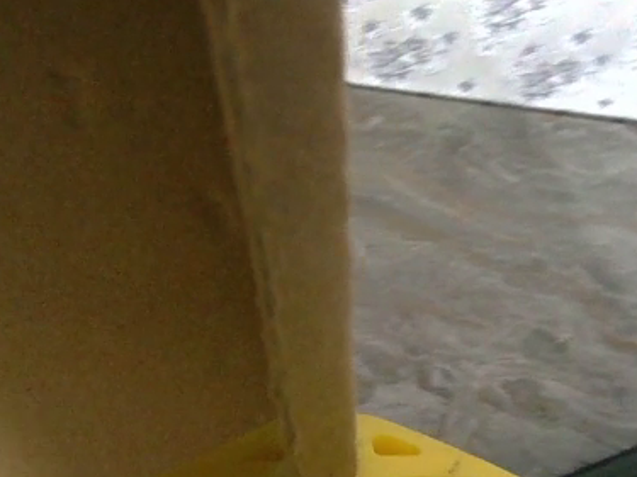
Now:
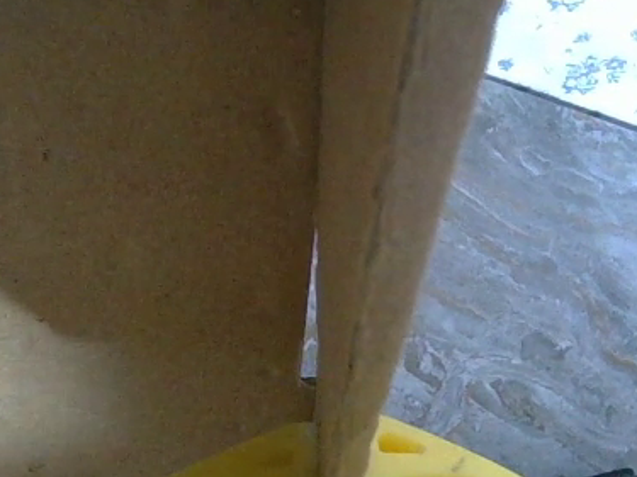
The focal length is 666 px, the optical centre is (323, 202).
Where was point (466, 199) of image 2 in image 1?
[450, 218]
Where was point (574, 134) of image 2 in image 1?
[545, 136]
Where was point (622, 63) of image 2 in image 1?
[574, 64]
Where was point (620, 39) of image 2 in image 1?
[565, 44]
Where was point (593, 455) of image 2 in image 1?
[610, 436]
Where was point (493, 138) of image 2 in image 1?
[467, 155]
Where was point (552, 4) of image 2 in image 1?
[493, 26]
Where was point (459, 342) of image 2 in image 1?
[465, 352]
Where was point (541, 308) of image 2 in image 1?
[537, 306]
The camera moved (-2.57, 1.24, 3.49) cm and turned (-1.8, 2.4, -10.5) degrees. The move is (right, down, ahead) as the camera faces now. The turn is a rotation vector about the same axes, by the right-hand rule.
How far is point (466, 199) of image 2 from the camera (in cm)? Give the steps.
Same point in image 1: (450, 218)
Lens distortion: small
Corrected for the turn = (450, 218) rotated by (1.8, -2.4, 10.5) degrees = (418, 217)
Parallax in x = 418 - 466 = -48 px
Pixels from centre = 418 - 323 = 95 px
Depth = (focal length * move right - pixels from centre * move ahead) / parallax = (666 * (-2.57) - 95 * 3.49) / (-48) = (-1711.62 - 331.55) / (-48) = -2043.17 / (-48) = 42.6 cm
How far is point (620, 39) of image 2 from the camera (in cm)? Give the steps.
Same point in image 1: (565, 44)
Lens distortion: small
Corrected for the turn = (565, 44) rotated by (1.8, -2.4, 10.5) degrees = (562, 68)
Parallax in x = 562 - 620 = -58 px
Pixels from centre = 562 - 323 = 239 px
Depth = (focal length * move right - pixels from centre * move ahead) / parallax = (666 * (-2.57) - 239 * 3.49) / (-58) = (-1711.62 - 834.11) / (-58) = -2545.73 / (-58) = 43.9 cm
